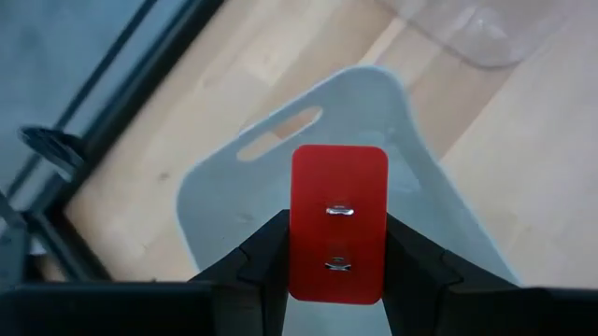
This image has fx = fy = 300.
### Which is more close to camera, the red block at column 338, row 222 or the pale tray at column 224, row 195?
the red block

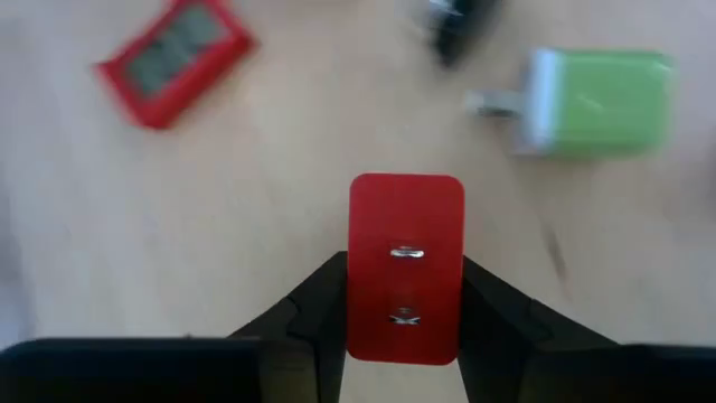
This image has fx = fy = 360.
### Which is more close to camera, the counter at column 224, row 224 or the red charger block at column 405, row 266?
the red charger block

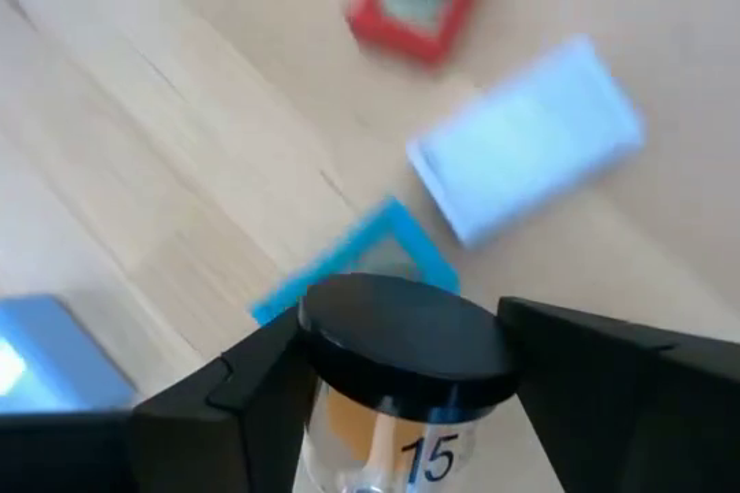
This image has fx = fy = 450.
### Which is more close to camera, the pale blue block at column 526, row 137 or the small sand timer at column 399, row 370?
the small sand timer

